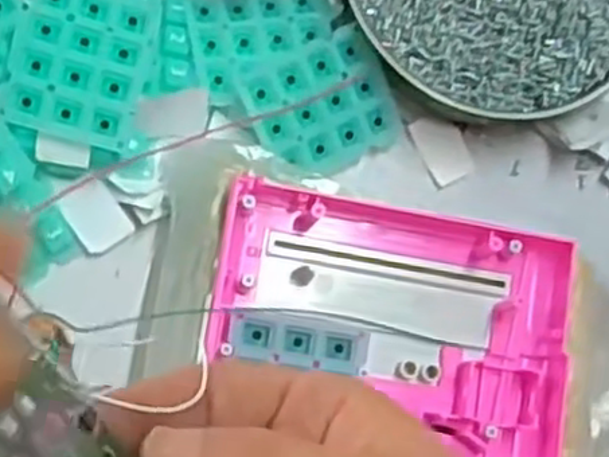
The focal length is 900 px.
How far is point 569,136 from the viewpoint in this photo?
393 mm

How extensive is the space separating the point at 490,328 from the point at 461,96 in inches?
4.10

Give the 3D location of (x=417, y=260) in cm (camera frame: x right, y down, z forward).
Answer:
(4.3, 1.3, 34.8)

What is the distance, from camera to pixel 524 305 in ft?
1.139

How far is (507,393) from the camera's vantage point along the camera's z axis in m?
0.341

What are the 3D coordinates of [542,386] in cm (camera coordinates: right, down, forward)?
(8.8, 5.9, 33.9)

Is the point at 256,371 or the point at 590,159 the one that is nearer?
the point at 256,371

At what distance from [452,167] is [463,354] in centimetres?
8.7

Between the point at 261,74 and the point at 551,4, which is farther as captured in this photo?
the point at 551,4

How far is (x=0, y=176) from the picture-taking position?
32.3 centimetres

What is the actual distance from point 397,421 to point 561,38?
223mm

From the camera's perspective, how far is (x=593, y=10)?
40.1cm

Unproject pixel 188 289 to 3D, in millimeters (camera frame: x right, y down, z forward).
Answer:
(-42, 22, 324)

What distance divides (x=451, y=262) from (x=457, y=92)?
0.083 m

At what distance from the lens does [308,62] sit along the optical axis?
368mm

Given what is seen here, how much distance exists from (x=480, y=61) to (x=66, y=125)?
0.176 metres

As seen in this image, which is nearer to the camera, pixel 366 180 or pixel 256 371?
pixel 256 371

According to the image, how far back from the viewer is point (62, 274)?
13.66 inches

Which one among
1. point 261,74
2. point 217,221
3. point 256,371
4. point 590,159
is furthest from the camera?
point 590,159

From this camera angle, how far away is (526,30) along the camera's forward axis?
1.315 ft

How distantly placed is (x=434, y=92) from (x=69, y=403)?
23.9 cm

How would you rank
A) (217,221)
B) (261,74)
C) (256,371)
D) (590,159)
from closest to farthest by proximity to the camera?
(256,371), (217,221), (261,74), (590,159)

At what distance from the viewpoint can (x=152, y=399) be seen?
0.220 meters
